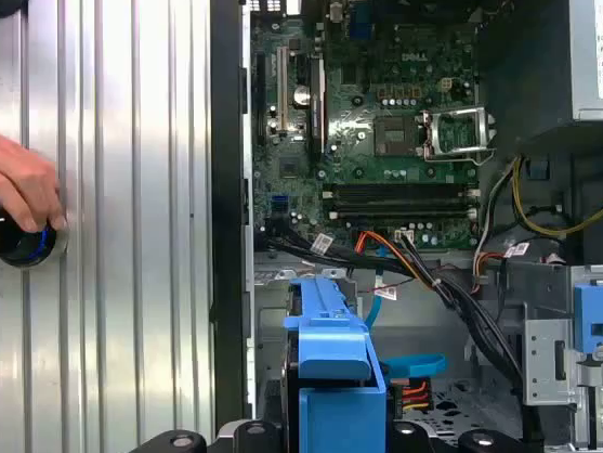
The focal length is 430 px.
Q1. Between pixel 575,141 and pixel 33,305, which is at greater depth? Answer in a sentence.
A1. That would be pixel 33,305.

Q2. What's the z-distance of the small black knob located at 20,241 from the camera? [centimeters] Tell me briefly.
A2. Estimated at 40.6 cm.

Q3. I need to know which is nearer the camera, pixel 169,55 or pixel 551,125. Answer in a sentence.
A3. That would be pixel 551,125.

Q4. From this vantage point, how far off is pixel 166,38? [centimeters] Answer in a sentence.
A4. The camera is 46.9 cm from pixel 166,38.

Q5. Looking at this photo, what's the depth of pixel 126,280? [centimeters] Tell me briefly.
A5. About 45.8 cm.

Q6. Find the distance between pixel 65,247 and the camera. [centimeters] Answer in a sentence.
A6. That's 45.3 cm.

Q7. What is the direct line distance between the small black knob located at 20,241 and pixel 575,141? [centimeters] Tell me briefly.
A7. About 52.2 cm apart.

